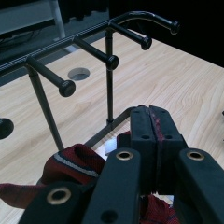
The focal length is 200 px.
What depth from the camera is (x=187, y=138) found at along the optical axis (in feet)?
1.079

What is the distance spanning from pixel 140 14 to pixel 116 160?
192 mm

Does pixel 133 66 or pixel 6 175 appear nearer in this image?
pixel 6 175

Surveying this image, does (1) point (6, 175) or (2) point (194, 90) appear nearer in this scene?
(1) point (6, 175)

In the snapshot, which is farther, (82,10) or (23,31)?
(82,10)

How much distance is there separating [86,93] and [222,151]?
27.0 centimetres

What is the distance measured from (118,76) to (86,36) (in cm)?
26.4

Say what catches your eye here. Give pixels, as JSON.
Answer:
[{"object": "cloth", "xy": [70, 164]}]

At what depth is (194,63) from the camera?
47.5 cm

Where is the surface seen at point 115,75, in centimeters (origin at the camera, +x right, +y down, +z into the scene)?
(0.8, -8.2, 45.4)

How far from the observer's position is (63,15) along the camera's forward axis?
2057 mm

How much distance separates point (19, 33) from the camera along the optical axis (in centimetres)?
193.8

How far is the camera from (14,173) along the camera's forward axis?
0.995ft

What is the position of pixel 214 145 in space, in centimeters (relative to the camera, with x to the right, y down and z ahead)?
(16.6, 5.5, 31.7)

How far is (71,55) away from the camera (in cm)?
51.6

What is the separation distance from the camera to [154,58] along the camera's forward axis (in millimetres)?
495

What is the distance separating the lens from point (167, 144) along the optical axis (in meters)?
0.077

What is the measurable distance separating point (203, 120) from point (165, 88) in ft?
0.343
